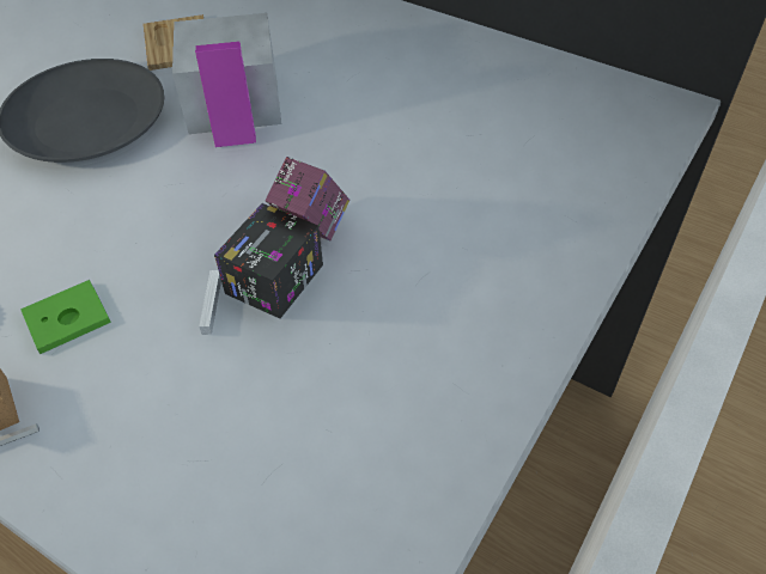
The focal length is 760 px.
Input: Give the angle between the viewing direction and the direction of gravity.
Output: 40 deg.
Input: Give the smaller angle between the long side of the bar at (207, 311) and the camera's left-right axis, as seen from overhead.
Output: 90 deg.
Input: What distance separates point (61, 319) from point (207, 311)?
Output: 14.3 centimeters.
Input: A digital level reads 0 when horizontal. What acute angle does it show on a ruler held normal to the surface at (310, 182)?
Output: 61 deg.
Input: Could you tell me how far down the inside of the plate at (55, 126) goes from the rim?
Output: 2.0 centimeters.
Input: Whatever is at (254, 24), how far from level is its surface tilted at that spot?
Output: 0 deg.
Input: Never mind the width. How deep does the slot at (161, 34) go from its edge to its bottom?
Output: 0.6 centimeters.
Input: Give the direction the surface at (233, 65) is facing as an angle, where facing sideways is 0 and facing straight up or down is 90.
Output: 11 deg.
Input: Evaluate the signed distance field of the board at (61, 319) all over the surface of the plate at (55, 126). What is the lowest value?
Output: 17.3 centimeters.
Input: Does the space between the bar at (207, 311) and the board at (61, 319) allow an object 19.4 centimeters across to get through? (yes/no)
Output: No.
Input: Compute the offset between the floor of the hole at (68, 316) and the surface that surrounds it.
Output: 0.7 centimeters.
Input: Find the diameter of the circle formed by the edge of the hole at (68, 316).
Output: 2.0 centimeters.
